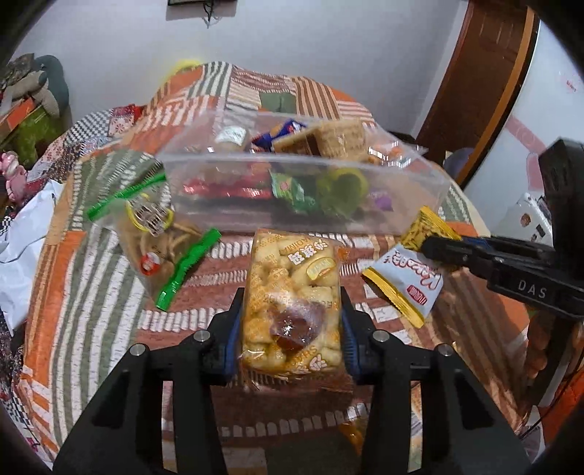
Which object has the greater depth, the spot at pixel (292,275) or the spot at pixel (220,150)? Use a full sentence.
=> Checking the spot at pixel (292,275) against the spot at pixel (220,150), the farther from the camera turns out to be the spot at pixel (220,150).
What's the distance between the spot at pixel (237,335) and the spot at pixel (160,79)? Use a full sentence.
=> The spot at pixel (160,79) lies at a distance from the spot at pixel (237,335) of about 1534 millimetres.
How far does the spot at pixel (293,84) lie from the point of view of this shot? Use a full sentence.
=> The range from the camera to the spot at pixel (293,84) is 573 millimetres.
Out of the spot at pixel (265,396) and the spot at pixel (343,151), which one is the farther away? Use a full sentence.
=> Between the spot at pixel (265,396) and the spot at pixel (343,151), the object deeper in the scene is the spot at pixel (343,151).
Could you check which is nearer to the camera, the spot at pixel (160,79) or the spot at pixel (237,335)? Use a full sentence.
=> In the comparison between the spot at pixel (160,79) and the spot at pixel (237,335), the closer to the camera is the spot at pixel (237,335).
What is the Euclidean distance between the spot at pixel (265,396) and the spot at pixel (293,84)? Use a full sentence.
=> The estimated distance from the spot at pixel (293,84) to the spot at pixel (265,396) is 726 millimetres.
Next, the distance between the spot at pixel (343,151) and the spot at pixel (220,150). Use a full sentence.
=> A string stretched from the spot at pixel (343,151) to the spot at pixel (220,150) would measure 104 millimetres.
